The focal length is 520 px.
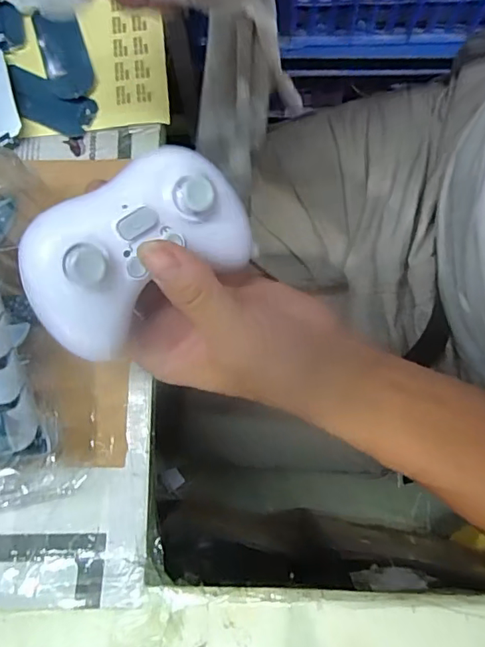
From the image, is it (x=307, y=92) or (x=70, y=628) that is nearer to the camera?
(x=70, y=628)

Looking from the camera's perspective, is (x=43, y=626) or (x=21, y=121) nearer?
(x=43, y=626)

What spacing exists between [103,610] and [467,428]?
23.8 cm

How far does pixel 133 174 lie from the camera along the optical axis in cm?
24.1

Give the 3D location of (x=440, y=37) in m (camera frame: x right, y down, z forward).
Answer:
(0.288, -0.415, 0.750)

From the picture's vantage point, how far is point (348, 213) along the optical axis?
523 mm

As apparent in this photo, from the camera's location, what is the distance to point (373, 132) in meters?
0.509

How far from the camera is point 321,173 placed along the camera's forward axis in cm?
52.1

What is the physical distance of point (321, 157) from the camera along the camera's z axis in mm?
517

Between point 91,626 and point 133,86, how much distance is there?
0.353 meters

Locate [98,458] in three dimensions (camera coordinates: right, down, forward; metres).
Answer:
(-0.088, 0.083, 0.318)

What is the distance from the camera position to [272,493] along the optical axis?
1.037 meters

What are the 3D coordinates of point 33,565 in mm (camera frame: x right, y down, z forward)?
(-122, 141, 302)

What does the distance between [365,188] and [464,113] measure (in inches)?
4.27

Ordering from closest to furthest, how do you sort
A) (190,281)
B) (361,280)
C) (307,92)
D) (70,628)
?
1. (190,281)
2. (70,628)
3. (361,280)
4. (307,92)

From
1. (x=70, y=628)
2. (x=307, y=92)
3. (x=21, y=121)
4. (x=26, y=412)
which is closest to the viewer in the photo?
(x=26, y=412)

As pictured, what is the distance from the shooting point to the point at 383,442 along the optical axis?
30.0cm

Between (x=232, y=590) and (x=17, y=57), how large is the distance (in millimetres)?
396

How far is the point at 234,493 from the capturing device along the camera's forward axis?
102.8cm

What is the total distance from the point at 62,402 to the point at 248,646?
178 mm

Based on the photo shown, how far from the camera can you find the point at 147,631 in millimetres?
292

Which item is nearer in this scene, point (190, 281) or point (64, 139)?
point (190, 281)

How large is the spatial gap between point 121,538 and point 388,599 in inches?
6.23
